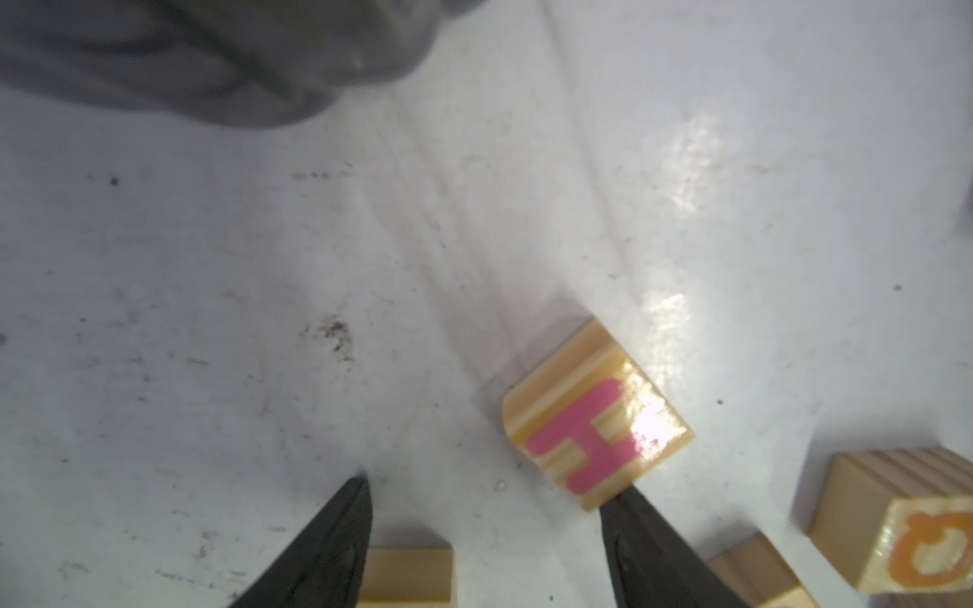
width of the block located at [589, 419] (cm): 3
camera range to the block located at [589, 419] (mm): 70
